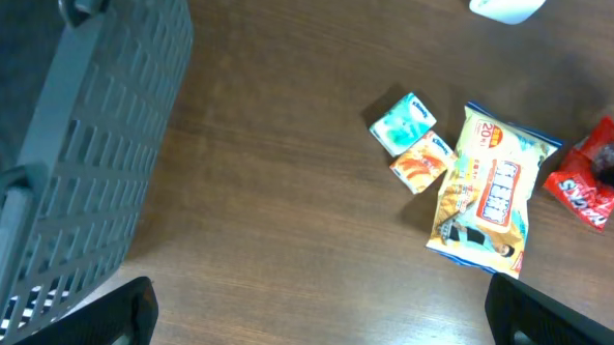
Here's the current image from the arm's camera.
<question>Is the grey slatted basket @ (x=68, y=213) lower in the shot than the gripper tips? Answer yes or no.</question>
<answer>no</answer>
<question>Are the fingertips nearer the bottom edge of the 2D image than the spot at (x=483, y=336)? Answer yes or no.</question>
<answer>no</answer>
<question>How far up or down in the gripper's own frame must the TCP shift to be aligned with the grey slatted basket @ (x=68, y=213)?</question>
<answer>2.0 inches down</answer>
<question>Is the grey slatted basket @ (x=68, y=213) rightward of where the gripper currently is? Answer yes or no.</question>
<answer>no</answer>
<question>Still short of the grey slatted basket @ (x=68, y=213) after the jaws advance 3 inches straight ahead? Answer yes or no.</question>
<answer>yes</answer>
